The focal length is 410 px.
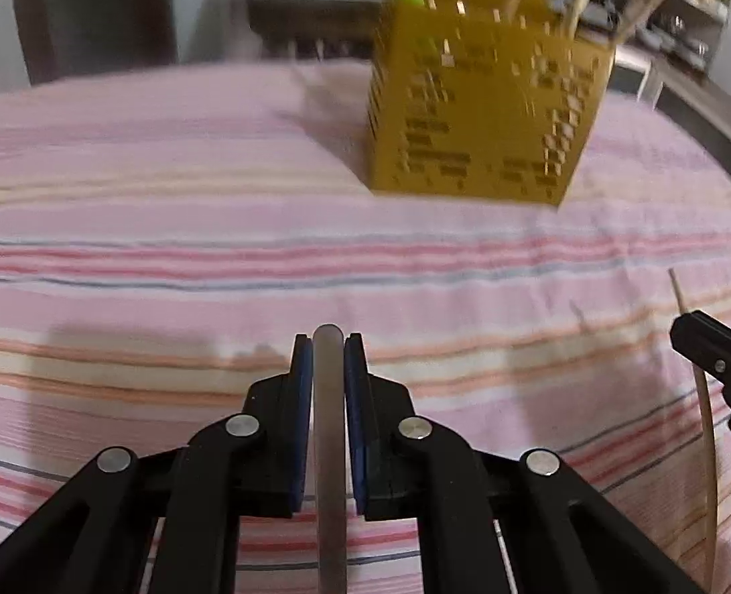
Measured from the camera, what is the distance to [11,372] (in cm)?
14.8

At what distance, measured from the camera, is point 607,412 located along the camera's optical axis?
18.8cm

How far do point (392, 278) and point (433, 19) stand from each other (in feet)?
0.48

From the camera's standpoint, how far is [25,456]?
12.8cm

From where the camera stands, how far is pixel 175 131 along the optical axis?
285 millimetres

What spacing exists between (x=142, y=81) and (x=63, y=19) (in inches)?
52.79

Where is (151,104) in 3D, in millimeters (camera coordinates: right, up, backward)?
(-192, 170, -308)

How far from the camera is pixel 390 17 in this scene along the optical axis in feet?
0.64

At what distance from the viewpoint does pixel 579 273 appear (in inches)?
9.72

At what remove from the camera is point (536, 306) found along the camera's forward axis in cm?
22.5

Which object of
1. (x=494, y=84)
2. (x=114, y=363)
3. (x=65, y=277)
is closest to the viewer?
(x=114, y=363)

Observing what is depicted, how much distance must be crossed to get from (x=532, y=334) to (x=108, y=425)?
214 mm

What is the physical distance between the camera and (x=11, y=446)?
0.13 m

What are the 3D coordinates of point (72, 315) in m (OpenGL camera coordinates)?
(-0.151, -0.014, -0.176)

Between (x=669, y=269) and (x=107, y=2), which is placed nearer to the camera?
(x=669, y=269)

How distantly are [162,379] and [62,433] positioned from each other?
5.6 cm

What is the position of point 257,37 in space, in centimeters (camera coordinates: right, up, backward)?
(-27.9, 68.5, -91.9)

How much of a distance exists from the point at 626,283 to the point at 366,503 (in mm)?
259

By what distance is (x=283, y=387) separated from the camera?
0.09 meters

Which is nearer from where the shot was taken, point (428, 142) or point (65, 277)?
point (65, 277)

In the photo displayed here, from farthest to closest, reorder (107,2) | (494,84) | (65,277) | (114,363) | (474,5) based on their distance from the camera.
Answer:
(107,2), (474,5), (494,84), (65,277), (114,363)

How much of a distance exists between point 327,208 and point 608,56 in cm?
21.4

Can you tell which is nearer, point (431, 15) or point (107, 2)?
point (431, 15)
